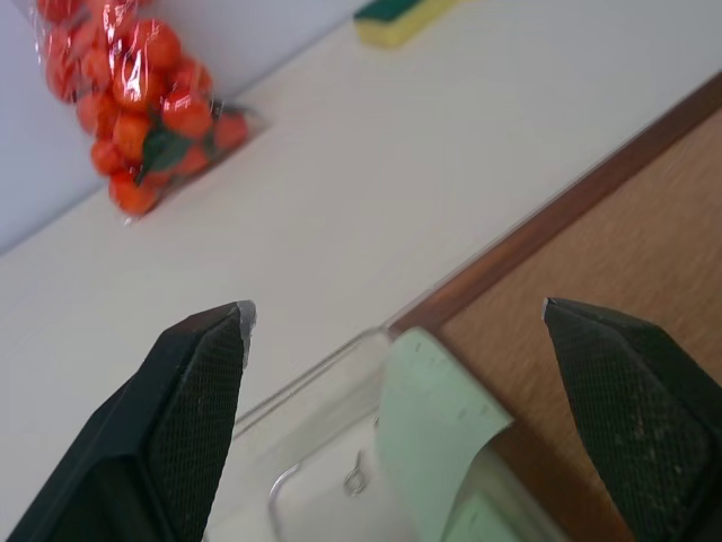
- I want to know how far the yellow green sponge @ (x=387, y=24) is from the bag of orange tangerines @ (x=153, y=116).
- ~24 centimeters
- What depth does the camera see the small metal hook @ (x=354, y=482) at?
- ~19 centimeters
